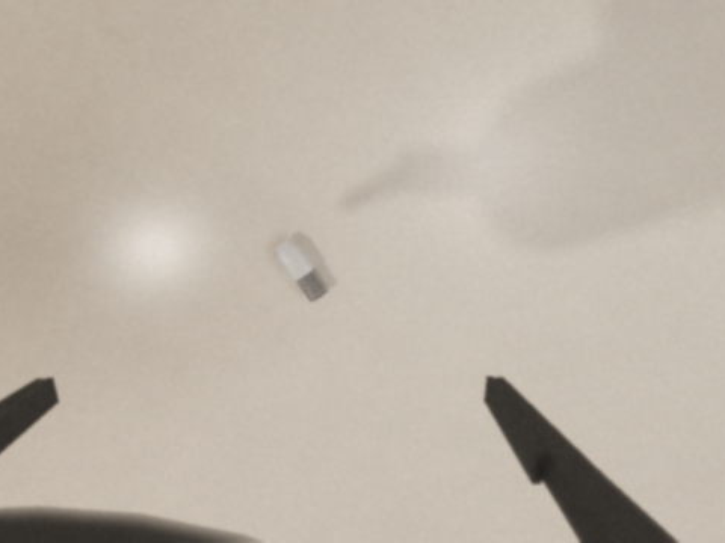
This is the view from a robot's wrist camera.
Which one is more distant from the lens: pixel (147, 433) or pixel (15, 196)? -> Pixel (147, 433) is farther.
Give me the range from the camera to pixel (163, 116). -> 0.194 meters from the camera.
Does the gap between the lens and the plug at pixel (301, 269) exceed 0.44 meters? Return a boolean. -> False
Which is nearer to the camera, would you say: pixel (629, 451) or pixel (233, 320)? -> Pixel (233, 320) sits closer.
Pixel (594, 417) — depth? -> Its depth is about 0.255 meters.
What distance separates pixel (659, 412) from the camera? -> Estimated at 0.256 meters.
